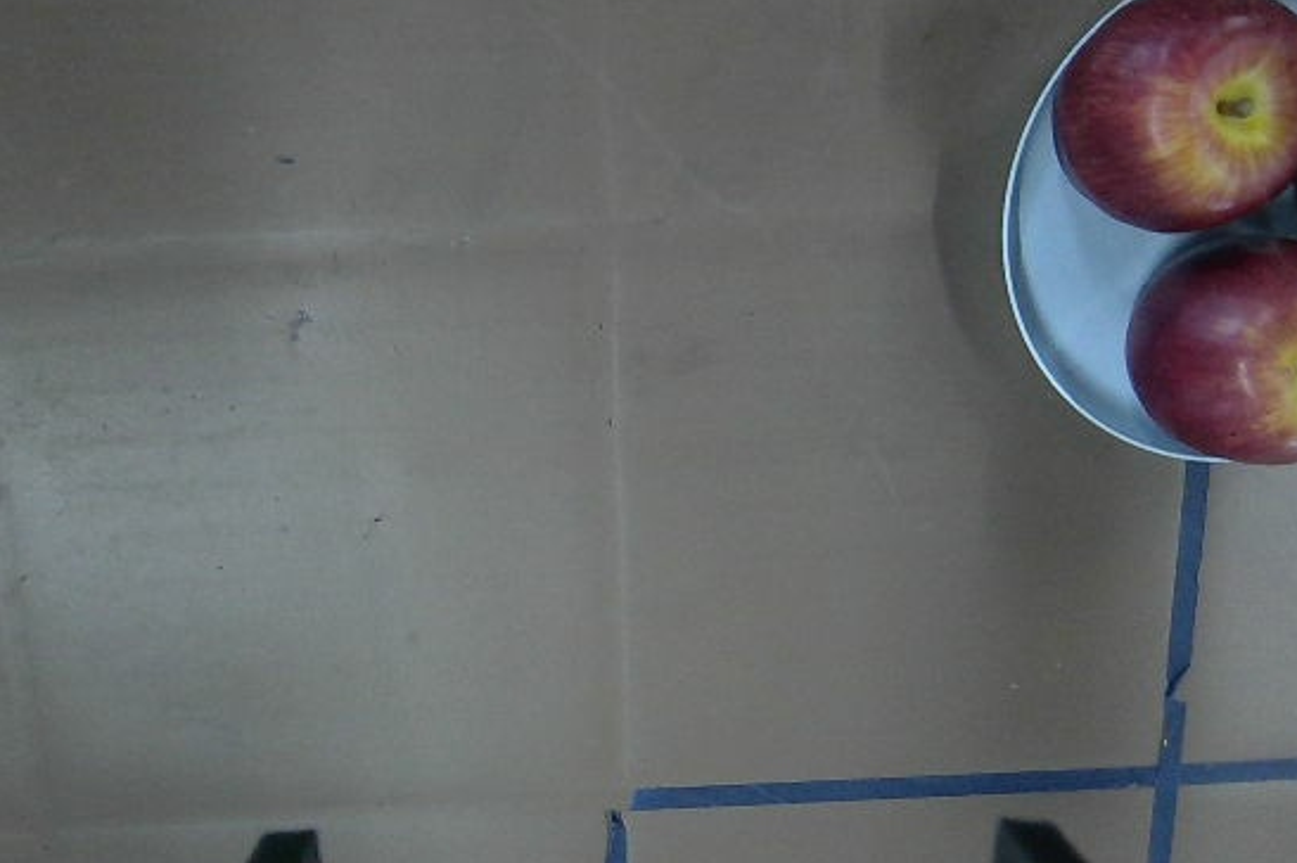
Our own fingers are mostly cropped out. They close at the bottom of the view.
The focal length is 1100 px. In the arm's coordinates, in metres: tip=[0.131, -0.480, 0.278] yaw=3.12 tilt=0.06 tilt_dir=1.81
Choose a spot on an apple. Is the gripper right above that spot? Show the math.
Apple: pixel (1189, 105)
Where the gripper would land: (594, 493)
Error right in the image ≈ 0.181 m
Error up in the image ≈ 0.131 m
Image right, in the arm's axes = (cos(yaw), sin(yaw)) = (cos(3.12), sin(3.12)) = (-1.000, 0.022)
Image up, in the arm's axes = (-sin(yaw), cos(yaw)) = (-0.022, -1.000)
Move = error right * image right + error up * image up = 0.181 * (-1.000, 0.022) + 0.131 * (-0.022, -1.000) = (-0.184, -0.127) m
Goal = tip + move = (0.131, -0.480) + (-0.184, -0.127) = (-0.053, -0.607) m
Length of the move = sqrt((-0.184)^2 + (-0.127)^2) = 0.224 m
Lined up (within 0.02 m)? 0.224 >= 0.02, so no
